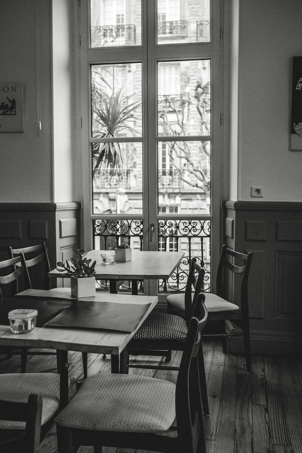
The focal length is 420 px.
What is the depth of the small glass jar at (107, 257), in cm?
293.2
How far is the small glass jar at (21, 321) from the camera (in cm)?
151.5
